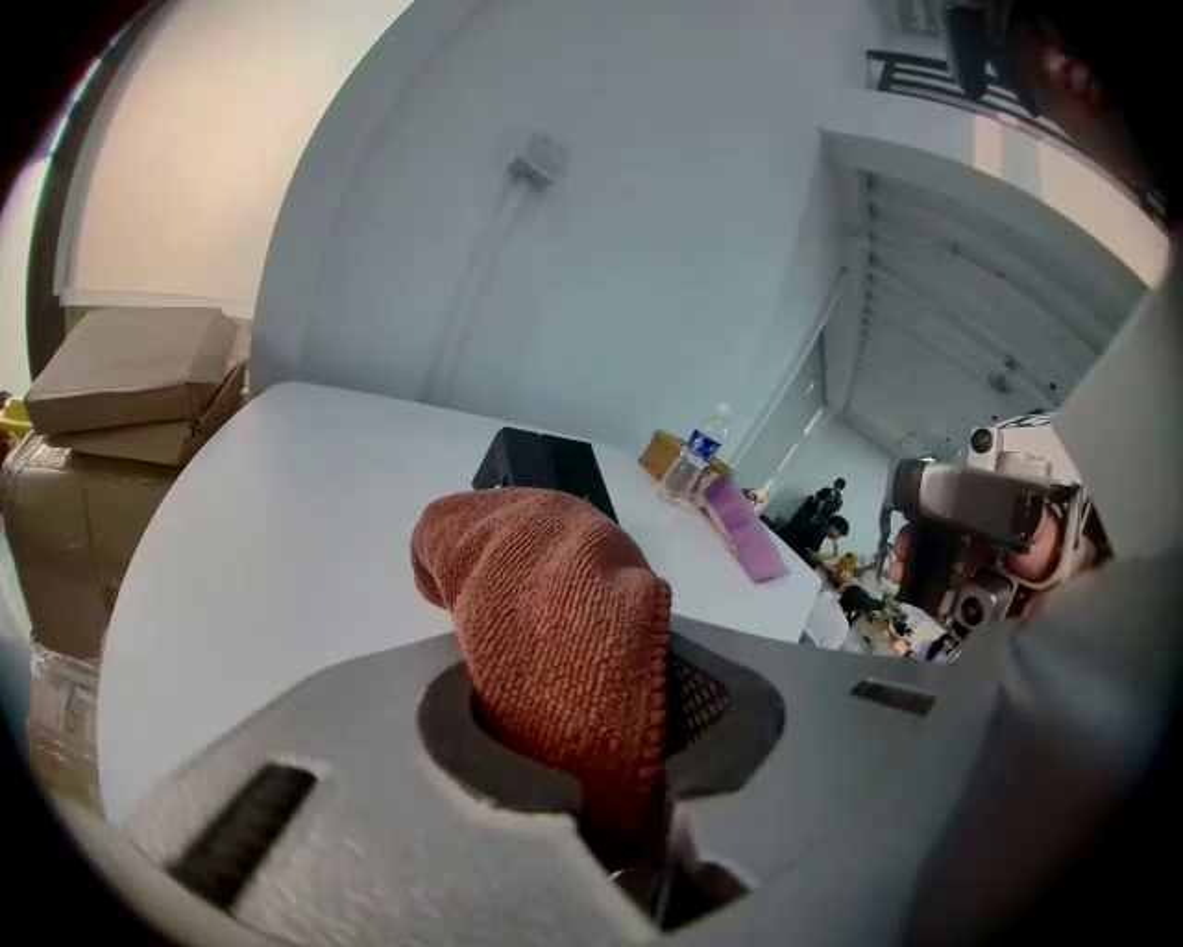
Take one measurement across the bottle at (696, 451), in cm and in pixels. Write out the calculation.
Physical size ≈ 21.9 cm
Edge pixels: (670, 499), (724, 404)
Apparent size = √((724 - 670)² + (499 - 404)²) = 109 px
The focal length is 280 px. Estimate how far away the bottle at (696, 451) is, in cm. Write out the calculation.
Depth = focal length · physical size / apparent size = 280 · 21.9 / 109 = 56.3 cm
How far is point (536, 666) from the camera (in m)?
0.064
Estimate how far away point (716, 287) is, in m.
0.782
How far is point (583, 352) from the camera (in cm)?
67.4
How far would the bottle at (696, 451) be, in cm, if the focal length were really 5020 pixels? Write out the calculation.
Depth = focal length · physical size / apparent size = 5020 · 21.9 / 109 = 1008.6 cm
